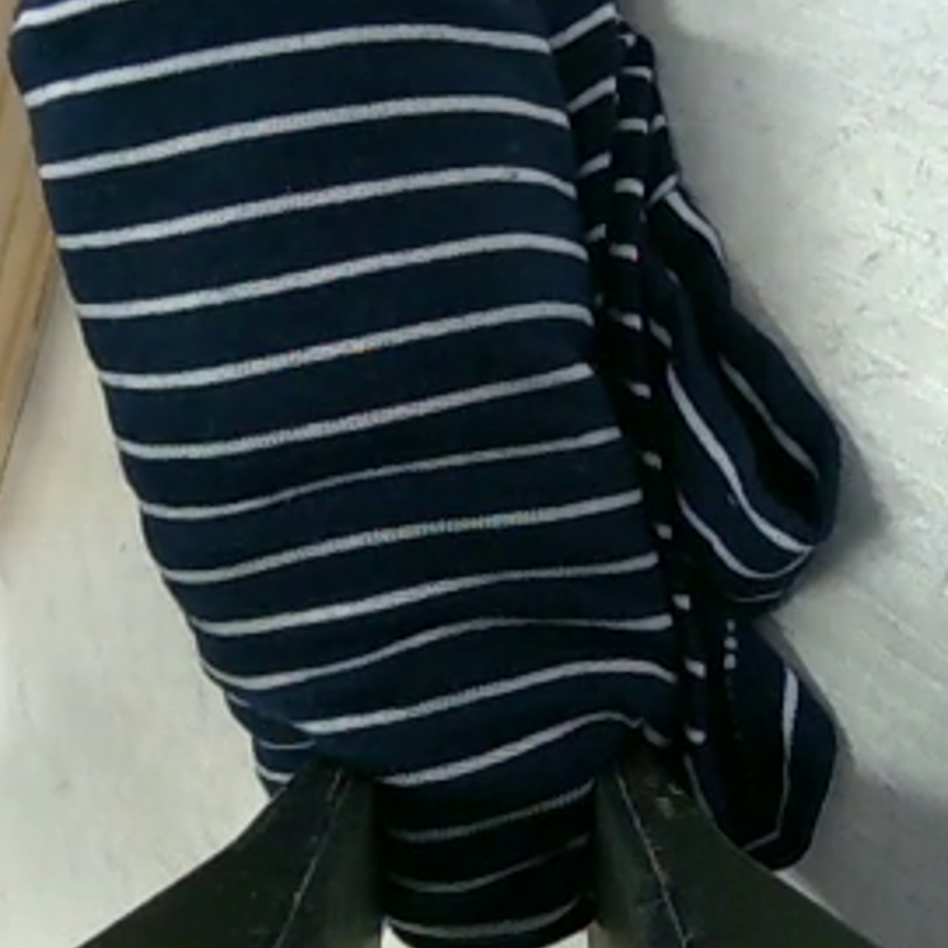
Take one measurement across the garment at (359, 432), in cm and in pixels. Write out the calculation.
Actual size ≈ 6.2 cm
Edges: (140, 506), (731, 309)
Size in pixels = √((731 - 140)² + (506 - 309)²) = 623 px
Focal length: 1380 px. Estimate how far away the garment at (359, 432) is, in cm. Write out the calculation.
Depth = focal length · actual size / size in pixels = 1380 · 6.2 / 623 = 13.7 cm
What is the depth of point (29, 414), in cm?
30.1
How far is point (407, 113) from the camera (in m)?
0.124
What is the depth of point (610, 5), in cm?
14.0
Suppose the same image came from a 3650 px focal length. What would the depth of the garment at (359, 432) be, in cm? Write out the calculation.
Depth = focal length · actual size / size in pixels = 3650 · 6.2 / 623 = 36.3 cm
